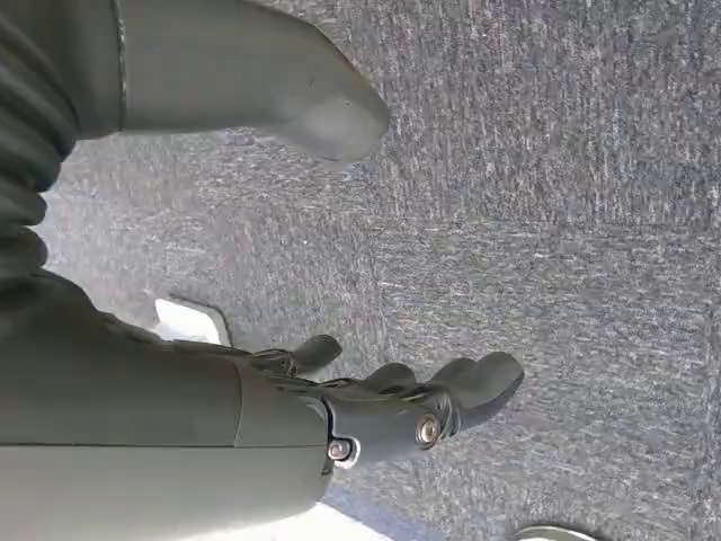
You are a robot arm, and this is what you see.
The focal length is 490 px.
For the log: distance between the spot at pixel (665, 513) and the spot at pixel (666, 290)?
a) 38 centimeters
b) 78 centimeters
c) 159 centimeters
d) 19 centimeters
a

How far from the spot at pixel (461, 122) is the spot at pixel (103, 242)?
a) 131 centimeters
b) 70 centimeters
a

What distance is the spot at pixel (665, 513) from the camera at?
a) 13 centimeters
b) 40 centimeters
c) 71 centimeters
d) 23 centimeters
c

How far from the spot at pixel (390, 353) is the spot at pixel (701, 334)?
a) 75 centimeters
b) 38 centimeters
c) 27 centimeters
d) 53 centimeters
d

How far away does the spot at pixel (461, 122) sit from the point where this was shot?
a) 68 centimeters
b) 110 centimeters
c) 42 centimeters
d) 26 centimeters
a

